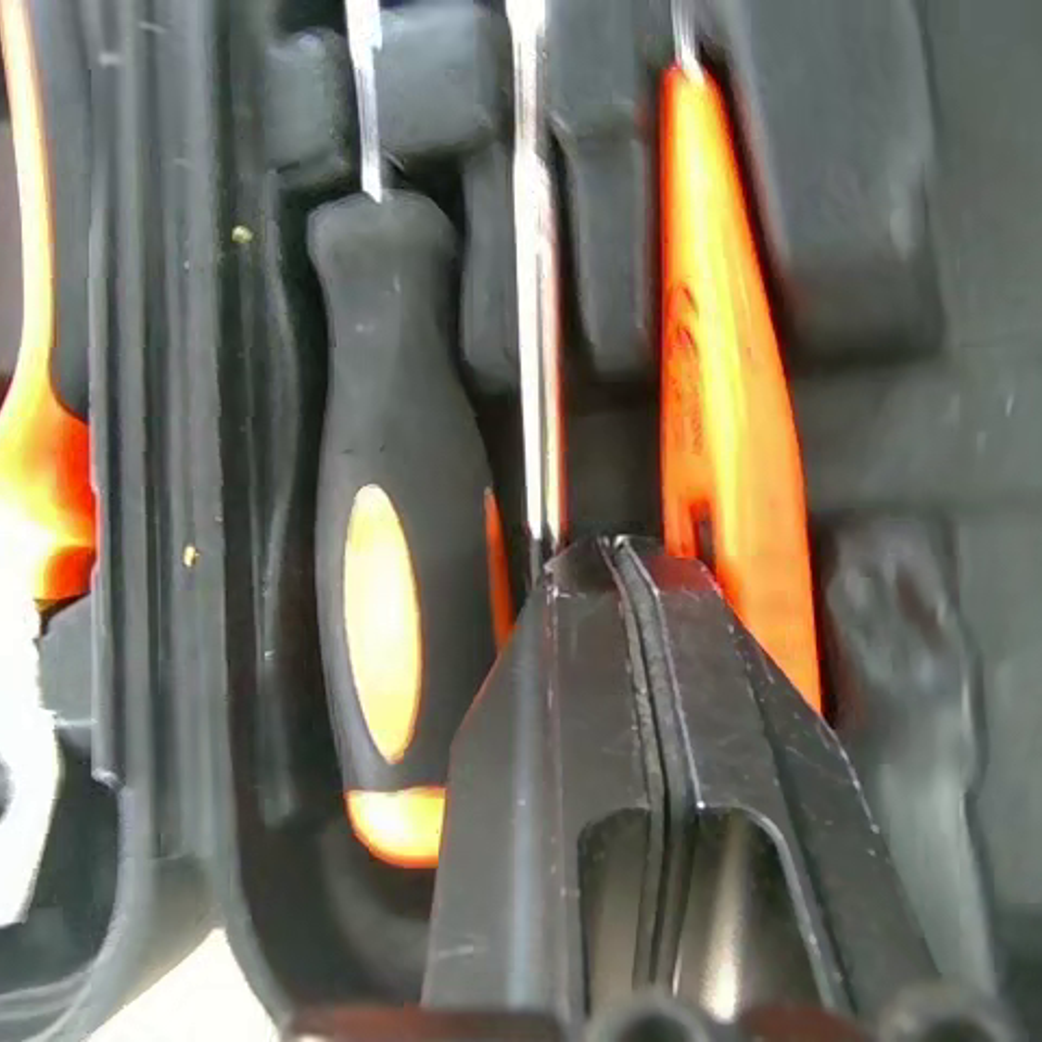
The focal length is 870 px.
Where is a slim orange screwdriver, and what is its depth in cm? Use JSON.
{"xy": [732, 472], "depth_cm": 9.3}
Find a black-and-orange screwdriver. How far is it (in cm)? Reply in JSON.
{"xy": [409, 608], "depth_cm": 10.0}
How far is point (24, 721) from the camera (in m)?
0.124
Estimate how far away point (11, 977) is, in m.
0.125
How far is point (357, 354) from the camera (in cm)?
10.8
